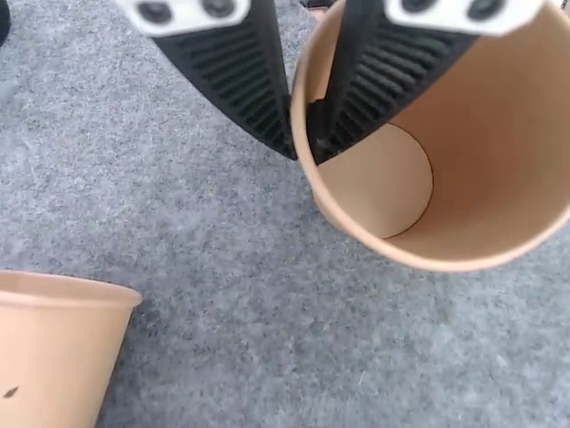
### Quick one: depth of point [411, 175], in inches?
7.3 inches

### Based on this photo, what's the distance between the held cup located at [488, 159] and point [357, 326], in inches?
3.3 inches

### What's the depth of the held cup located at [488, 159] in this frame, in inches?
6.0 inches

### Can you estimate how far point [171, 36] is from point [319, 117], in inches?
2.0 inches

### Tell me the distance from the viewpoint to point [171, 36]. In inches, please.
3.3 inches

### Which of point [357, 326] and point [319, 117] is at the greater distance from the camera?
point [357, 326]

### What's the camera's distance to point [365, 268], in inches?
6.9 inches

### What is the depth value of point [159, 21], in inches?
3.0 inches

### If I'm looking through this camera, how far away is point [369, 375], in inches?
6.5 inches

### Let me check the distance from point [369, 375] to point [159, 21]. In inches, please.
5.9 inches

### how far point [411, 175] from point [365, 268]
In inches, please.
1.9 inches

